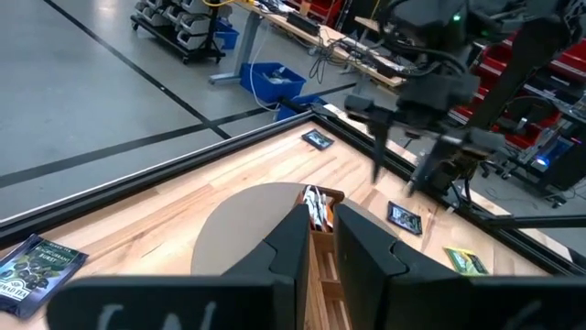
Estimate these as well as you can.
Question: Quick one: depth of pixel x=72, y=132, in inches?
Answer: 65.6 inches

Question: Give me the depth of pixel x=98, y=262. Answer in inches.
Answer: 13.1 inches

Question: the camera and pixel x=182, y=187 more than 23 inches apart? Write 1 for yes and 0 for no.
Answer: 0

Question: What distance is there between pixel x=182, y=187 and pixel x=517, y=227, in inches?
Answer: 27.4 inches

